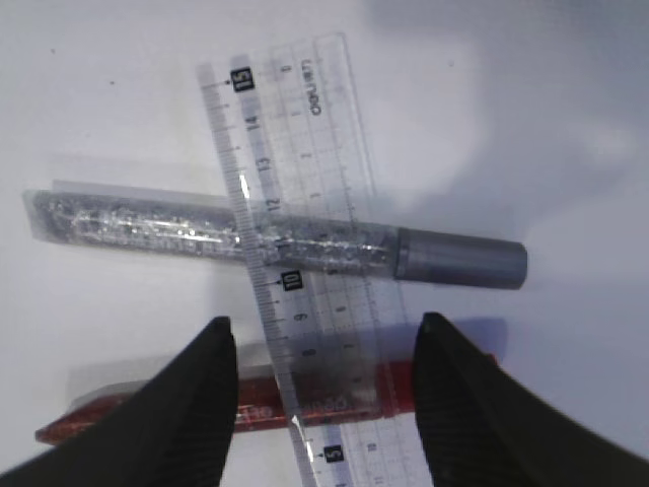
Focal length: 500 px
> Left or right: which way must the jaws travel to line up with the silver glue at [274, 241]?
left
> Homework: given the wrist camera view, must the robot's hand move up or down to point directly at the silver glue at [274, 241]?
up
> In your own frame, how far and which ways do you need to move to touch the ruler at [299, 253]?
5mm left; 14mm up; 12mm forward
